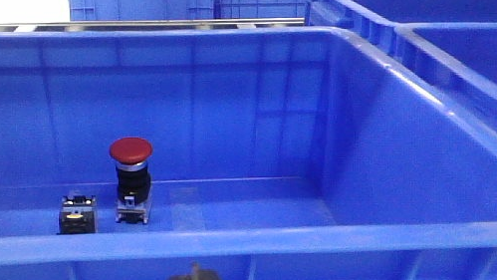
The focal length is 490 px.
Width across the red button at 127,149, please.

4 centimetres

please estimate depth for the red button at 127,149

43 centimetres

